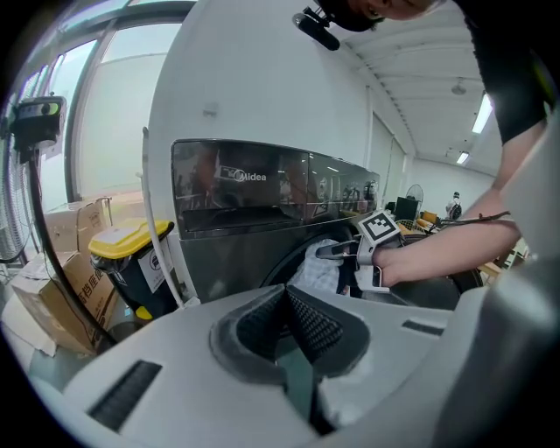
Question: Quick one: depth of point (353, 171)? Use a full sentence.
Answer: Relative to the camera, point (353, 171) sits at a depth of 27.9cm.

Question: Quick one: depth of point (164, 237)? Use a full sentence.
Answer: Relative to the camera, point (164, 237) sits at a depth of 54.2cm.

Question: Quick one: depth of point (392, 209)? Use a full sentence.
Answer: Relative to the camera, point (392, 209) sits at a depth of 286.8cm.

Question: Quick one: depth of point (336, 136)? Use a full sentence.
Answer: Relative to the camera, point (336, 136) sits at a depth of 119.0cm.

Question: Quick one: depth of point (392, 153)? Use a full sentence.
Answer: Relative to the camera, point (392, 153) sits at a depth of 248.6cm.

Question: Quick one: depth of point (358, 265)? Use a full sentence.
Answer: Relative to the camera, point (358, 265) sits at a depth of 24.9cm.

